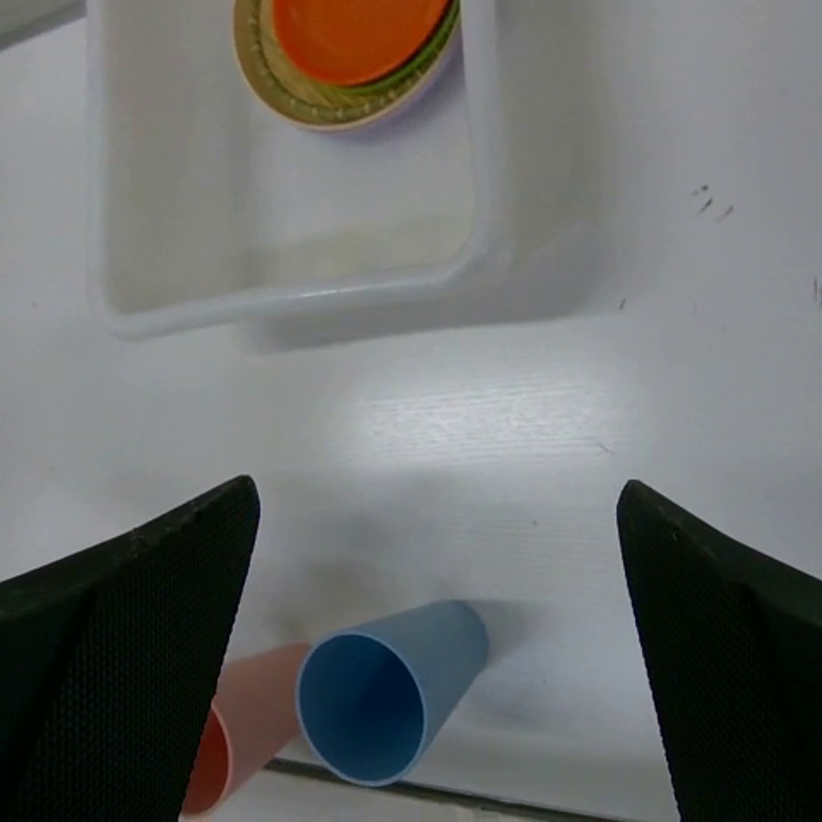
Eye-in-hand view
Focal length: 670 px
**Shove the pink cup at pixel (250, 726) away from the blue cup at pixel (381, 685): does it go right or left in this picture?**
left

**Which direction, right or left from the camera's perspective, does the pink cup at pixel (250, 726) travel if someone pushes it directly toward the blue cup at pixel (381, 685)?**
right

